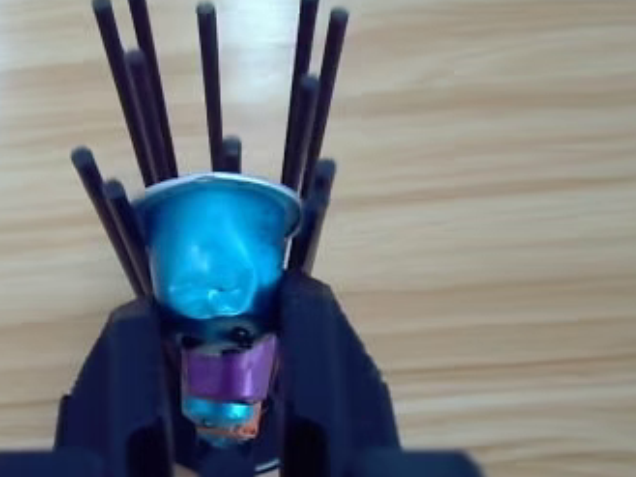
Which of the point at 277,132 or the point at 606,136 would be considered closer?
the point at 277,132

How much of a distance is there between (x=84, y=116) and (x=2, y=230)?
8.5 centimetres

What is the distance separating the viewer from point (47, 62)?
353 mm

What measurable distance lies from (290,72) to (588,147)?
0.179 m

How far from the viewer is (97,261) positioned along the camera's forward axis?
29.9cm

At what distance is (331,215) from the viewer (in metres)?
0.330

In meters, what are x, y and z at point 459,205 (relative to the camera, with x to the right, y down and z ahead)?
(0.077, -0.017, 0.344)

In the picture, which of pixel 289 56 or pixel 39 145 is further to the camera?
pixel 289 56

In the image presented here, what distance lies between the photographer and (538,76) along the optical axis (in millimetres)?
391

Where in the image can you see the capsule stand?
[207,80]

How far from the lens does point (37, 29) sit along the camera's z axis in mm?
363

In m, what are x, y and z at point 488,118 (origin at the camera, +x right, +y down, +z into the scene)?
(0.098, -0.069, 0.373)

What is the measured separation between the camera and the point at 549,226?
34.4cm

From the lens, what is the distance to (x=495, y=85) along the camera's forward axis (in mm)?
384

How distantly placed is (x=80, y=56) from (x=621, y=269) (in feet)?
1.102

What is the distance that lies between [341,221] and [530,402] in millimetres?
134

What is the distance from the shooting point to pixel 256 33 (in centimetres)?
38.3

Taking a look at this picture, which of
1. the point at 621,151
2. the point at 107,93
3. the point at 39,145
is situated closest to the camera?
the point at 39,145

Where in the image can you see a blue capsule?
[211,252]
